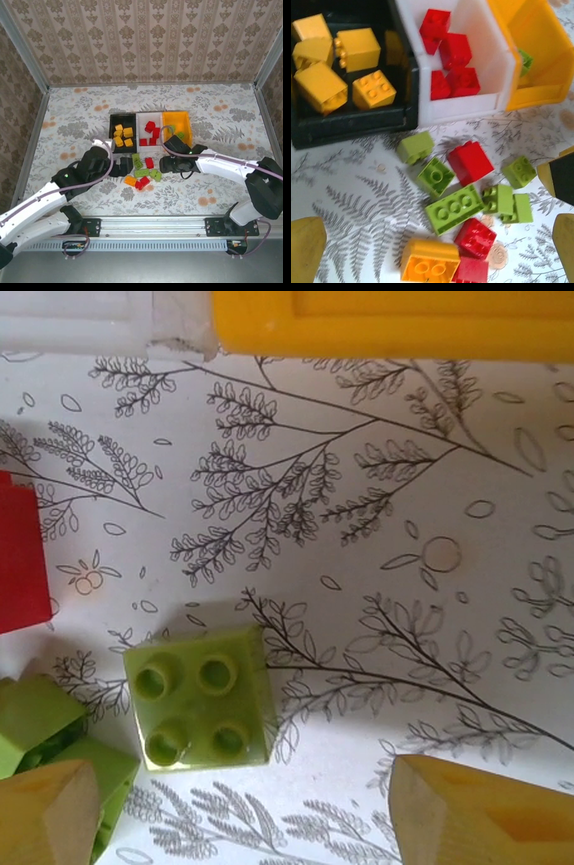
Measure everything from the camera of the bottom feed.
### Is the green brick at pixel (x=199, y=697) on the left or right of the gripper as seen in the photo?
Left.

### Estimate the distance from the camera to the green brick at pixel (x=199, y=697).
0.116 m.

